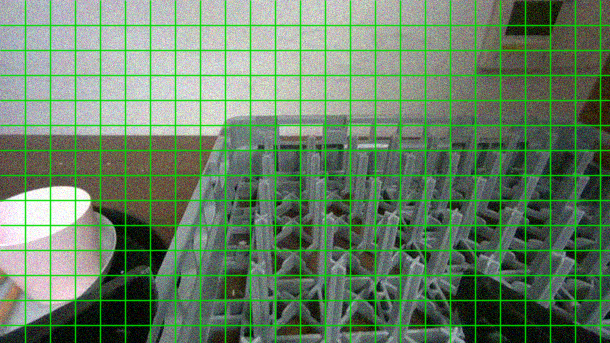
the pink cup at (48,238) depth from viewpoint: 9.1 inches.
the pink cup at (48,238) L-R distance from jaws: 7.6 inches to the left.
